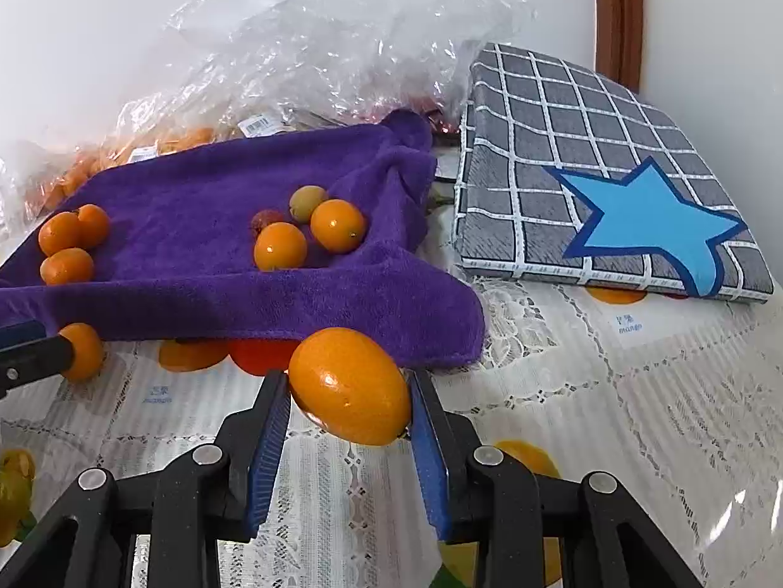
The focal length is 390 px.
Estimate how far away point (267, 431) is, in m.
0.09
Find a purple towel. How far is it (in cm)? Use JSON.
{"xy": [173, 266], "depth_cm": 25.5}
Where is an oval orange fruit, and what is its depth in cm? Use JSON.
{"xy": [348, 387], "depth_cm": 10.7}
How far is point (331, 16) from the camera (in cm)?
29.6
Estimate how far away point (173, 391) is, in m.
0.18
